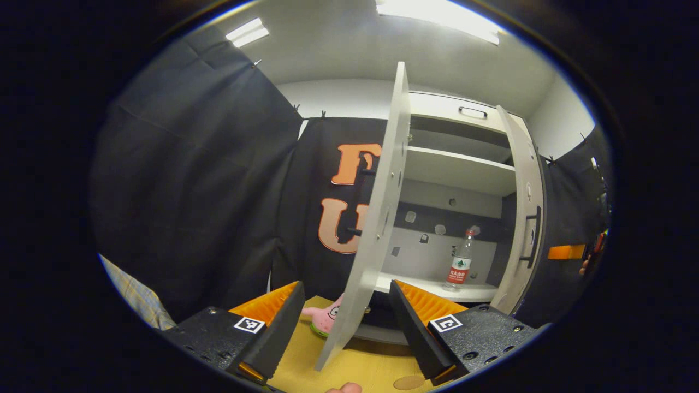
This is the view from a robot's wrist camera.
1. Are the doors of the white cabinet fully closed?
No, they are open.
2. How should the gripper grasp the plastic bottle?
Gently around its body, without squeezing hard.
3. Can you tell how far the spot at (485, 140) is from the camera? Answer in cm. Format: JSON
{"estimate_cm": 47.4}
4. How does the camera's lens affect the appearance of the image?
The wide-angle fisheye lens curves the scene and leaves dark areas around a rounded view.
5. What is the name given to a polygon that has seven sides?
A polygon with seven sides is called a heptagon.
